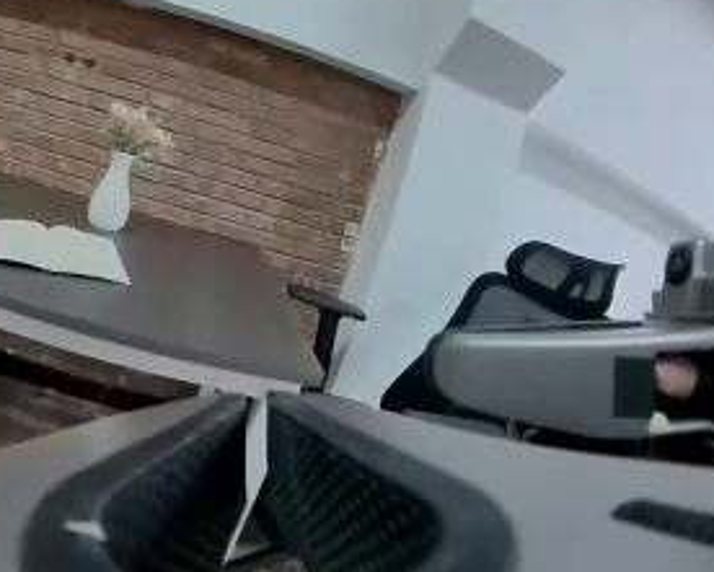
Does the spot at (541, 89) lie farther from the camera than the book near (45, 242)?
Yes
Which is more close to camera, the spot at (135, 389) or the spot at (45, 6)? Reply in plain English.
The nearer one is the spot at (45, 6).
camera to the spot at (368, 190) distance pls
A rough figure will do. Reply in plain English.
5 feet.
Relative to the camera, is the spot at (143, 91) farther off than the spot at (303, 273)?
No
